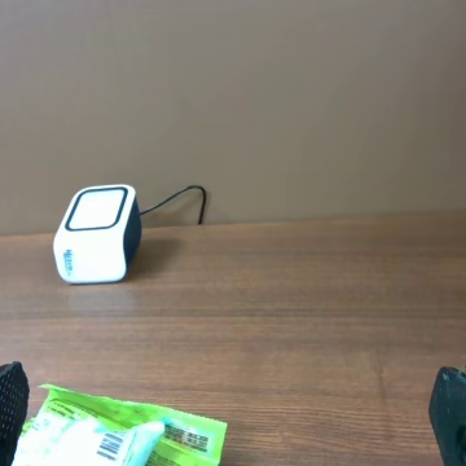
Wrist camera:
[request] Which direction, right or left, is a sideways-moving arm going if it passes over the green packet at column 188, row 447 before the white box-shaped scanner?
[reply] left
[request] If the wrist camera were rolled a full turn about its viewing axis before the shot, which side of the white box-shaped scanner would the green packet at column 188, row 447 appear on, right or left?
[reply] right
